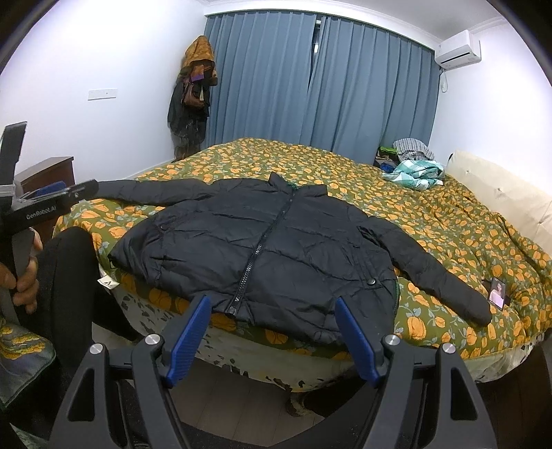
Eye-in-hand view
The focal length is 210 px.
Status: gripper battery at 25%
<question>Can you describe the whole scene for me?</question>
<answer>This is a wide, curved view of a bedroom where a dark jacket is laid out on a bed with a leafy, flowery cover. Behind it are tall blue curtains, white walls, clothes hanging up and an air conditioner high on the right. Blue gripper fingers show at the bottom, and a hand is visible at the left edge.</answer>
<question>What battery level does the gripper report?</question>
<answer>The gripper reports a battery level of 25%.</answer>
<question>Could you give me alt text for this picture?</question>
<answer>A dark padded jacket lies spread out with its sleeves open on a patterned bed, with blue gripper fingers in the foreground.</answer>
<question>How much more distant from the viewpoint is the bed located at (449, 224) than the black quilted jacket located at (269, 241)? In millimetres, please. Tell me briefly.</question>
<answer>421 millimeters farther.</answer>
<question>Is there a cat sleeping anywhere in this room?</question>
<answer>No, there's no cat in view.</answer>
